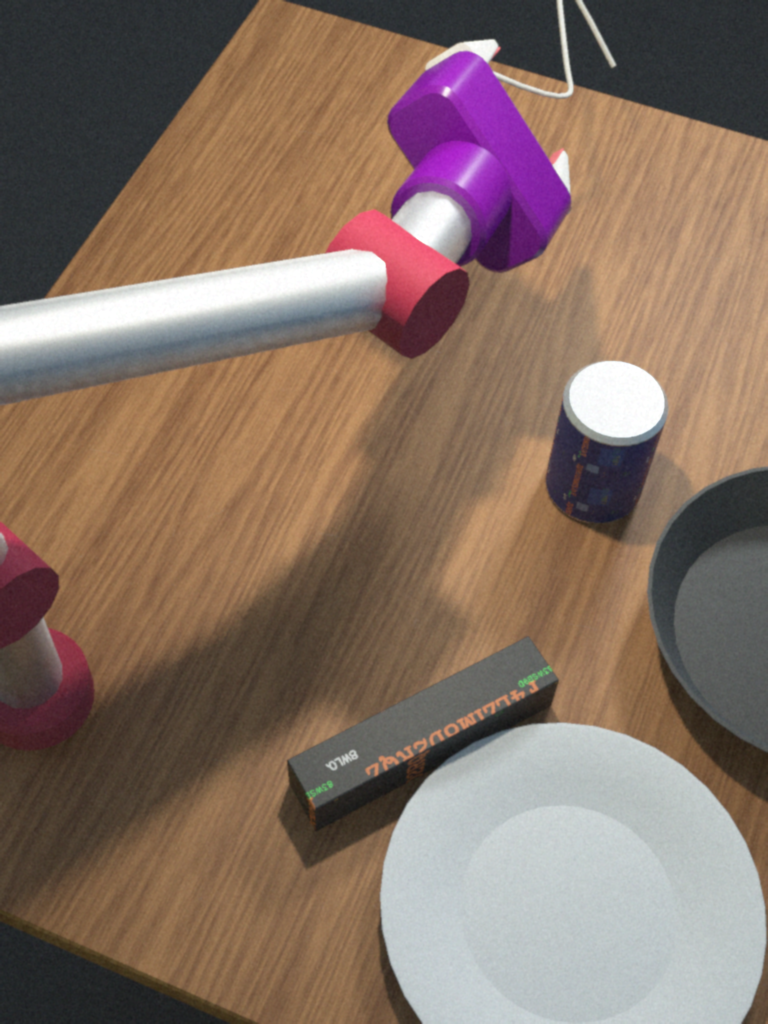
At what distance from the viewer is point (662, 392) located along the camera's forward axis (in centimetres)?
97.2

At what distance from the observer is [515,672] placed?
0.925m

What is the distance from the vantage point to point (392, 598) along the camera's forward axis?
1.002 m

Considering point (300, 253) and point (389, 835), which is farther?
point (300, 253)

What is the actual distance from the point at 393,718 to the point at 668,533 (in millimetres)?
245

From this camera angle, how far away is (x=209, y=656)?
973 mm

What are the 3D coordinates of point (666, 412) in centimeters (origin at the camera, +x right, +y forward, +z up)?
(19.8, 96.5, 7.0)

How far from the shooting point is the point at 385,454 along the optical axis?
1.070 metres

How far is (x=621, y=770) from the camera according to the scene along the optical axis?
3.016 ft

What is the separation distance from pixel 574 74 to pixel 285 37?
1.239 m

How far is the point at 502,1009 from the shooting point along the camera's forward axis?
33.17 inches

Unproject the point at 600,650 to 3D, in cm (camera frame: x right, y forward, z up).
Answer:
(15.4, 98.3, -9.9)

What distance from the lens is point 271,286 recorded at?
28.75 inches

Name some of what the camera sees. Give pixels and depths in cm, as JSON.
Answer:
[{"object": "box", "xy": [420, 732], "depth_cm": 90.0}]

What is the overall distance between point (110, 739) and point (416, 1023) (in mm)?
276

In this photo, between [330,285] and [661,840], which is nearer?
[330,285]

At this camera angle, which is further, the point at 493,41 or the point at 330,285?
the point at 493,41

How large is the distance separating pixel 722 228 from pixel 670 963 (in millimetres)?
644
